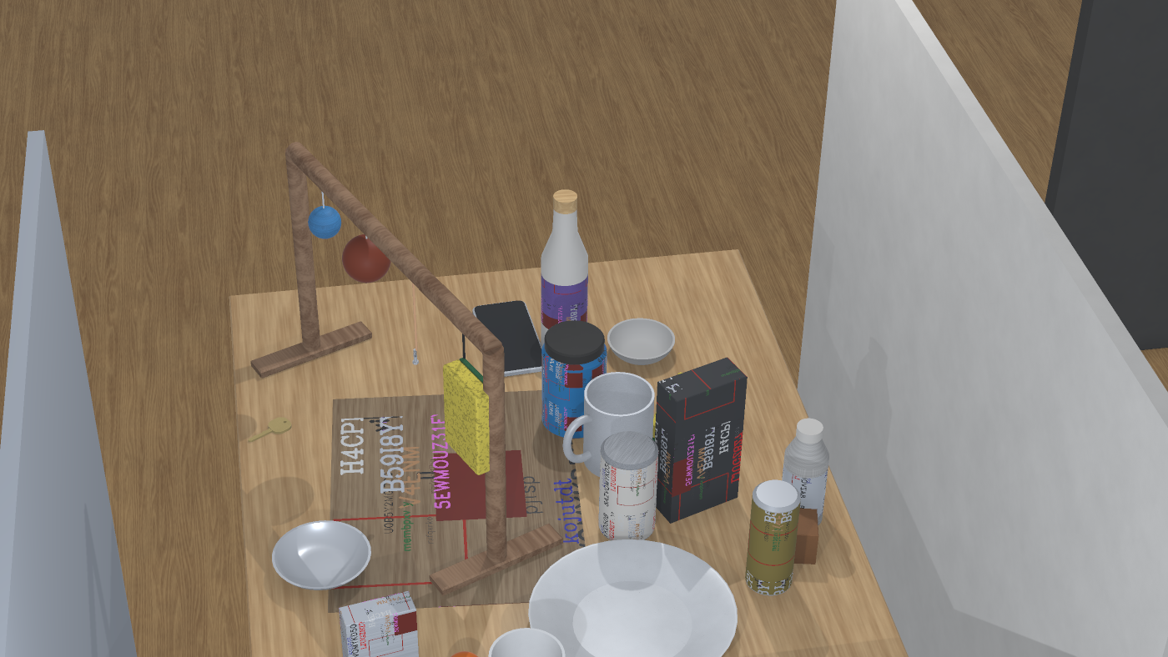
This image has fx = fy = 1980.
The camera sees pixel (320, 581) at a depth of 2.23 metres.
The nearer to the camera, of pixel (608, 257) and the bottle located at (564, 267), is the bottle located at (564, 267).
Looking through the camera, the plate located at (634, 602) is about 2.21 metres away.
